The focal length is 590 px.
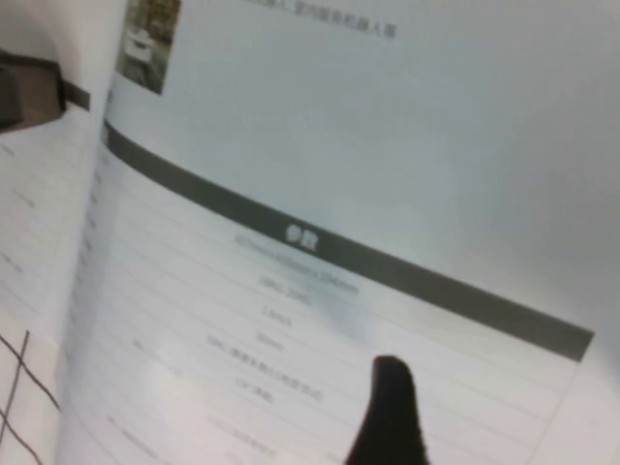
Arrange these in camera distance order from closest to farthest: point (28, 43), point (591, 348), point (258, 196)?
point (591, 348), point (258, 196), point (28, 43)

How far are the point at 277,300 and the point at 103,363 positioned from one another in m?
0.087

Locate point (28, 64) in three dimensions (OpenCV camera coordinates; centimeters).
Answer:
(-10.8, -7.0, 22.9)

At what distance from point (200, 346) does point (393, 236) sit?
75 millimetres

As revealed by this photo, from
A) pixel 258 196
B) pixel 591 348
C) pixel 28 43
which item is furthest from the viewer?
pixel 28 43

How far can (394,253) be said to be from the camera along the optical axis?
0.144 meters

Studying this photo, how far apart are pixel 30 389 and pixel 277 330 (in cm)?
18.5

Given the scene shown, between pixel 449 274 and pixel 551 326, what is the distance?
0.025 m

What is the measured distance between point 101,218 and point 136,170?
0.027 meters

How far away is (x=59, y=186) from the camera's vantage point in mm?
246

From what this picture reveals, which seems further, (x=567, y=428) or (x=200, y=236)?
(x=200, y=236)

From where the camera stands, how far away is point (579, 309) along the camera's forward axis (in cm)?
12.5

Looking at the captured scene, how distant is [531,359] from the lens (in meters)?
0.131

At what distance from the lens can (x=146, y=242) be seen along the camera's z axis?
19.1 cm

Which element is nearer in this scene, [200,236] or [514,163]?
[514,163]

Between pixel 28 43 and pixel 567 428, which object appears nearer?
pixel 567 428

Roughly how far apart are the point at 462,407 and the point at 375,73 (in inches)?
3.22

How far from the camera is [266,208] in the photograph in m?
0.162

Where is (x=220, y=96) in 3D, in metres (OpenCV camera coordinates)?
(-0.025, -0.042, 0.167)

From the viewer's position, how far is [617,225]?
11.9 centimetres

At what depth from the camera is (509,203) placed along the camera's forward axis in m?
0.128

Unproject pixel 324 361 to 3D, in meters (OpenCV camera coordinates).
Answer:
(0.004, 0.031, 0.158)

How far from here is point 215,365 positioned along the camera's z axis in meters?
0.180
